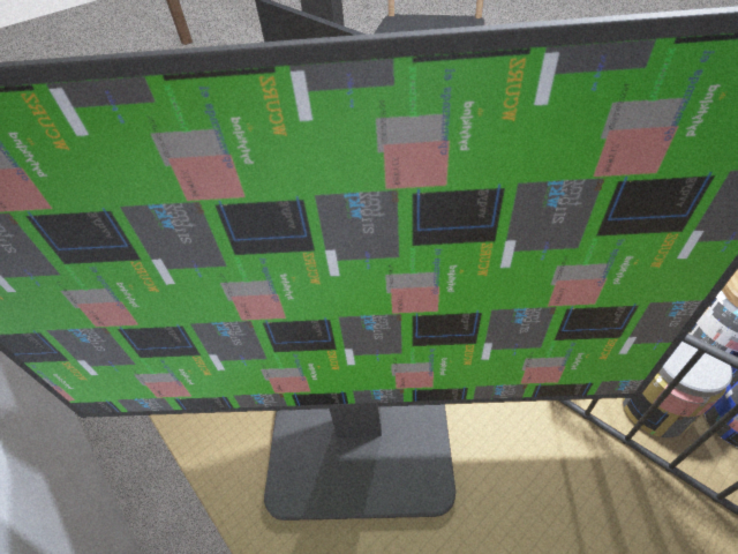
Can you tell how far point <106, 441> is from the camera? Answer in a sentence.
=> Relative to the camera, point <106, 441> sits at a depth of 1266 millimeters.
What's the distance to the jar near <684, 397> from the camera position? Answer in a sentence.
=> In this image, the depth of the jar near <684, 397> is roughly 482 millimeters.
Say the depth of the monitor near <369, 232>. Answer in a sentence.
=> The camera's distance to the monitor near <369, 232> comes out to 302 millimeters.
